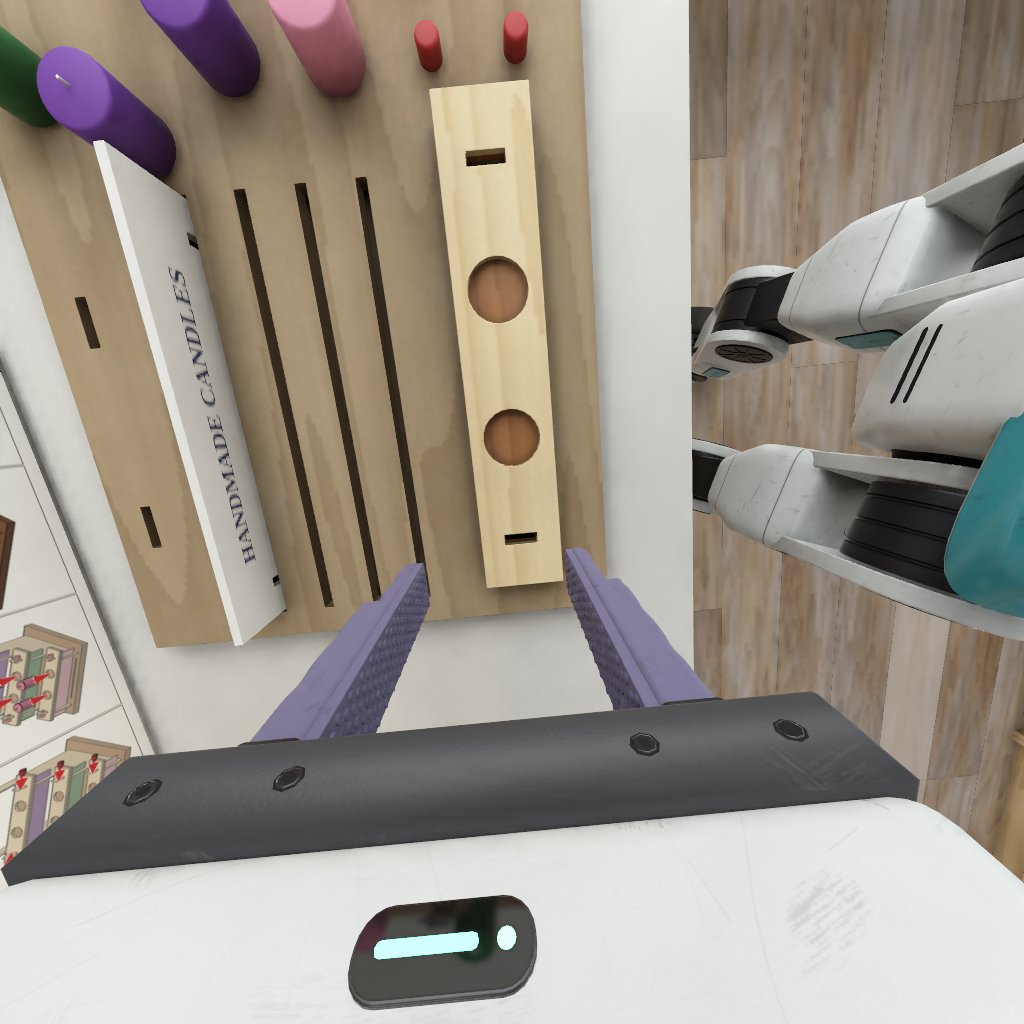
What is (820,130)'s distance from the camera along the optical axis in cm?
94.2

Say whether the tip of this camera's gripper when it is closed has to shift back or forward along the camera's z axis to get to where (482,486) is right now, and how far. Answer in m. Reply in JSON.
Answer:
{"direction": "forward", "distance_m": 0.061}

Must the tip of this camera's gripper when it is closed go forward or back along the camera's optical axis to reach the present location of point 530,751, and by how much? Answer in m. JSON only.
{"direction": "back", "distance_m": 0.140}

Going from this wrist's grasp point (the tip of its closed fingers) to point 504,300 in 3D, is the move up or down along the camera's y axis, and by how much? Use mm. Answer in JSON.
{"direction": "up", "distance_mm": 168}

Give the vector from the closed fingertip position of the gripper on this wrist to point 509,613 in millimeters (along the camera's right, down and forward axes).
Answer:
(6, 51, 124)

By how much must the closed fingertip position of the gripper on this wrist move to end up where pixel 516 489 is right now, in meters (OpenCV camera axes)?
(0.011, -0.050, 0.062)

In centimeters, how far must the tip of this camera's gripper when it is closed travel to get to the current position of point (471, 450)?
9.6

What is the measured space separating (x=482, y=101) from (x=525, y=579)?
0.287 metres

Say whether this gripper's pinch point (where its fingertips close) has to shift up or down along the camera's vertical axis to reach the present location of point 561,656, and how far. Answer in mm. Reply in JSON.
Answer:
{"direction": "down", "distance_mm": 91}

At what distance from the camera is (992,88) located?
931 millimetres

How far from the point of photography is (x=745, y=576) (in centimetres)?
119.0

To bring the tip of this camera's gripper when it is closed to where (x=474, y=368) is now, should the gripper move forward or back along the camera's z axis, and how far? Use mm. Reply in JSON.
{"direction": "forward", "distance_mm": 45}

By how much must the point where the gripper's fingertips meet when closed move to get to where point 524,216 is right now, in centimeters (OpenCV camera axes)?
(1.6, -21.0, 2.7)

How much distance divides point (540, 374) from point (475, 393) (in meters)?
0.044

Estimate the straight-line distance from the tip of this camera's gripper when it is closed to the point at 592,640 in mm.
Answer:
73

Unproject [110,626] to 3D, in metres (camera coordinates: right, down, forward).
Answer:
(-0.333, 0.095, 0.323)

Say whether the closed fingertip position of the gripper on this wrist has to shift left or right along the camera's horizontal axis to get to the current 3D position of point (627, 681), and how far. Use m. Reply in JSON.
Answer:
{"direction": "right", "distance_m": 0.038}

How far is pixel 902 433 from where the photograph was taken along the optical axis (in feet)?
1.069

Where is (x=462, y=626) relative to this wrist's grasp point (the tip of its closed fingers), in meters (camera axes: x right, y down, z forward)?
(-0.034, 0.063, 0.125)

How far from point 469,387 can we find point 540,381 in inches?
1.81
